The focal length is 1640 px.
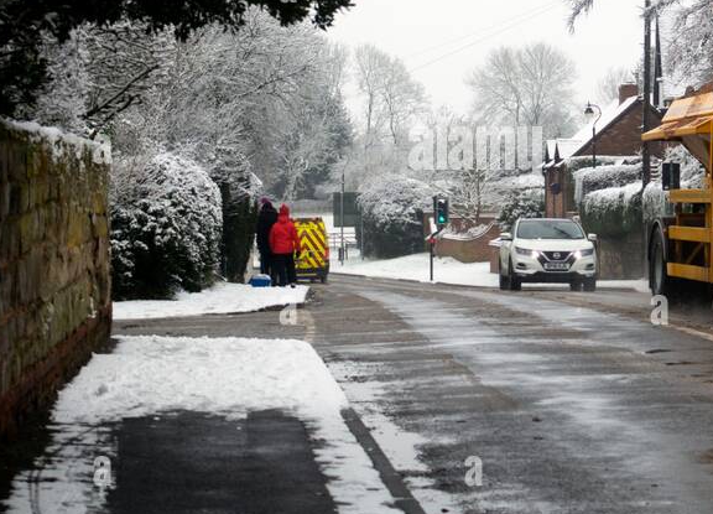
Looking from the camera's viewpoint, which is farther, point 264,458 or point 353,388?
point 353,388

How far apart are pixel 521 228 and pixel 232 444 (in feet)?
95.0

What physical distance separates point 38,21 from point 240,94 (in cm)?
3139

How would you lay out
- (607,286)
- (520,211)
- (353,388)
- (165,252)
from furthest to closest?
(520,211) > (607,286) > (165,252) > (353,388)

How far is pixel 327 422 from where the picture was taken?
1067 cm

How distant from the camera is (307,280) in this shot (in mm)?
51758

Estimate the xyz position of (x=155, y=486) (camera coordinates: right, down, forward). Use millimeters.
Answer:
(-998, 1140, 8319)

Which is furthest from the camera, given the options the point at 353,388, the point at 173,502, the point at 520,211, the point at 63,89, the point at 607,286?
the point at 520,211

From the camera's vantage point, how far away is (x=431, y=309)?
2475cm

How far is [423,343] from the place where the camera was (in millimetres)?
17262

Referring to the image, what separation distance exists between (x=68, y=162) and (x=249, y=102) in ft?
105

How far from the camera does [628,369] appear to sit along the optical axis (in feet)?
44.8

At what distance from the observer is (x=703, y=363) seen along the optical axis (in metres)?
14.0

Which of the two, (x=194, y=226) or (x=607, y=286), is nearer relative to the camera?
(x=194, y=226)

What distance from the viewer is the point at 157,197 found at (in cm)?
2770

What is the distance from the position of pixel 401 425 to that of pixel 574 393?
6.22 feet

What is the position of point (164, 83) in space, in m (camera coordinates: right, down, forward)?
(-3.70, -3.34, 31.91)

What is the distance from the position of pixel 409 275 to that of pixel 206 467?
176 feet

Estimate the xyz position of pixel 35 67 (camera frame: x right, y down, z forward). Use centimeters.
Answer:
(-199, -118, 1034)

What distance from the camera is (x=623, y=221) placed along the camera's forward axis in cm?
4916

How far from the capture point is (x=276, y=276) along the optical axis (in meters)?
36.6

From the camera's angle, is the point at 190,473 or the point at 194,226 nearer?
the point at 190,473

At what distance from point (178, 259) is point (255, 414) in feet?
56.9
